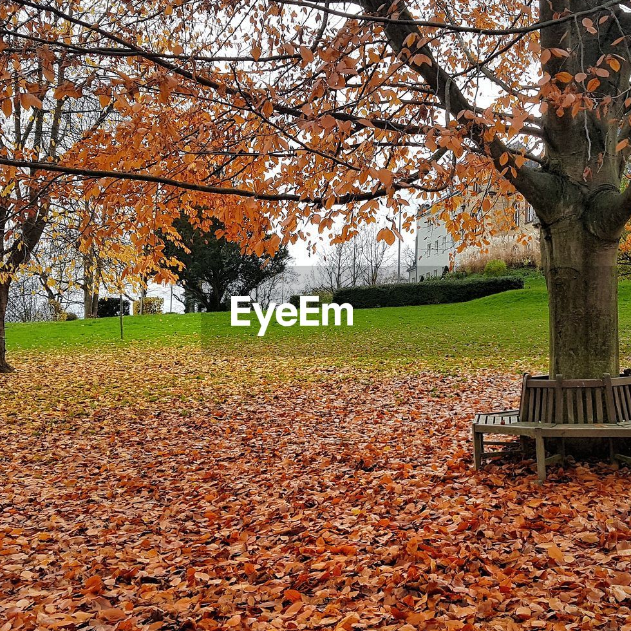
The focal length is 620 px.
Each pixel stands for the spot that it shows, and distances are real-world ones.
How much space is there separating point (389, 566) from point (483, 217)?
479cm

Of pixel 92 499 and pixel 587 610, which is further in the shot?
pixel 92 499

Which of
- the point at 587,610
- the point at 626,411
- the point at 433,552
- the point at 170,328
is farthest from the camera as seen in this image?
the point at 170,328

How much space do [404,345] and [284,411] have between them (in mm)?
9154

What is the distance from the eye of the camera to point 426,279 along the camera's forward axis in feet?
121

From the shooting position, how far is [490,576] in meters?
3.82

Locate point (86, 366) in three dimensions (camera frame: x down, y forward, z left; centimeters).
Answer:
(130, 1600, 588)

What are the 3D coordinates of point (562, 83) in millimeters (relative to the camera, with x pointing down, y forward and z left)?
(-2210, 5837, -2351)

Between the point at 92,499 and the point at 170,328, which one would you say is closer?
the point at 92,499

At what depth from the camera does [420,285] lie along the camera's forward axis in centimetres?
3188

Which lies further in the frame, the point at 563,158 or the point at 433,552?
the point at 563,158

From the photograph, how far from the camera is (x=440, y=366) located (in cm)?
1390

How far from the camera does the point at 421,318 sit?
1019 inches

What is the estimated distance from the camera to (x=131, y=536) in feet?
16.9

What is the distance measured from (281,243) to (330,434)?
167 inches

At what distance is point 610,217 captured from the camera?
5.37 meters

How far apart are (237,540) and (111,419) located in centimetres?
568

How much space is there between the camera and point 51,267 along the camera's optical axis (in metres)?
16.1

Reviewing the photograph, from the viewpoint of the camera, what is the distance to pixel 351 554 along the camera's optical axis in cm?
435

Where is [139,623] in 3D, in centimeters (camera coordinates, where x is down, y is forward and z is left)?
(181, 366, 103)

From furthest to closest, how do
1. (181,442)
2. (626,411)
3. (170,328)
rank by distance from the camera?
(170,328)
(181,442)
(626,411)

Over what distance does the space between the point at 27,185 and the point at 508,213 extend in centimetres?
619

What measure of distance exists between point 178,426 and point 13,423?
8.74 ft
